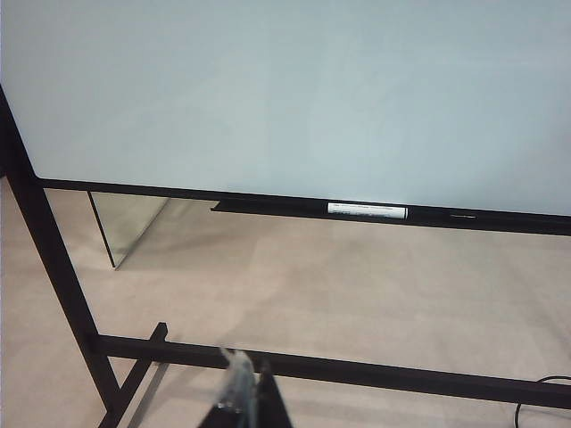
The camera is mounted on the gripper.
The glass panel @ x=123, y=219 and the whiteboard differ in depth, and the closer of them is the whiteboard.
